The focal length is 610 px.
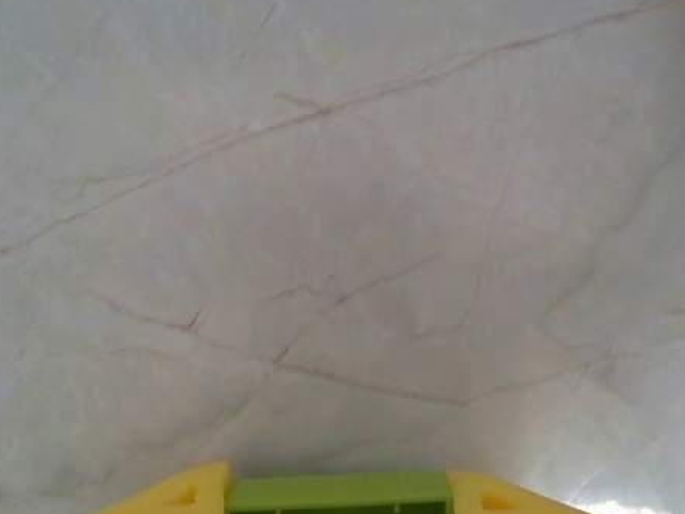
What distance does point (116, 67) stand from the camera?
9.3cm

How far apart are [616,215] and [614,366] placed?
0.02 metres

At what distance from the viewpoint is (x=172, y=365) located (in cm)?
9.4

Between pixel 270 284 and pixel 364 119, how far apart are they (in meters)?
0.03

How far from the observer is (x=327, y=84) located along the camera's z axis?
95 mm

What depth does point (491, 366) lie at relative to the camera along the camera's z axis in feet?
0.32

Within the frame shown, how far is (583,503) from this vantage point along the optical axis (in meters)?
0.10

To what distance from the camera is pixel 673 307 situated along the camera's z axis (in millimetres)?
97

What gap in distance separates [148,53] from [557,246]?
0.231 feet

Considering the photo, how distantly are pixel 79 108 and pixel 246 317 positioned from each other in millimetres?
41

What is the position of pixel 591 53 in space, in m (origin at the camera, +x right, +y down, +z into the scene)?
(0.039, -0.032, 0.097)

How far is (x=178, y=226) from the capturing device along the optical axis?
0.09m

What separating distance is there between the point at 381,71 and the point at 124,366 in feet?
0.20

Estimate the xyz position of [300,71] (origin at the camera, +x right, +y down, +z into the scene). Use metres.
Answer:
(-0.007, -0.029, 0.094)

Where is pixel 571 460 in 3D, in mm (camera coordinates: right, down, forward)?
(37, 33, 97)

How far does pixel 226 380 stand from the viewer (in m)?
0.09

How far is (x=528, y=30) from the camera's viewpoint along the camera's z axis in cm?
9.6

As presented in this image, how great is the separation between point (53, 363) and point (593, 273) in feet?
0.28
